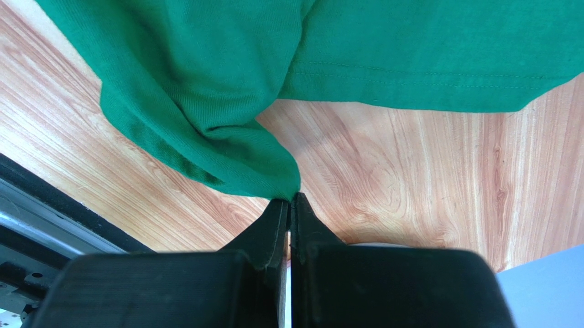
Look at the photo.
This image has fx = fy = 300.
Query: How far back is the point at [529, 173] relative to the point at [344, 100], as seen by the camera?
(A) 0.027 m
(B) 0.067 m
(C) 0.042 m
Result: (B) 0.067 m
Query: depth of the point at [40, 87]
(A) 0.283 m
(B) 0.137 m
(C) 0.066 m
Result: (B) 0.137 m
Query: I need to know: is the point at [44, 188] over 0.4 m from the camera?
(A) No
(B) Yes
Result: (A) No
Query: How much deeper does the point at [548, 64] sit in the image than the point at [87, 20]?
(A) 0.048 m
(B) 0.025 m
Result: (A) 0.048 m
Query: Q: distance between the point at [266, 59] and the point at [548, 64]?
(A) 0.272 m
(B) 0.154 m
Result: (B) 0.154 m
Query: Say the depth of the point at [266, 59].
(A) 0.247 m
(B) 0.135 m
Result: (B) 0.135 m
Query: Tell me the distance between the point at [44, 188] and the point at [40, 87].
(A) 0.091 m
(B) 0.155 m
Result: (A) 0.091 m
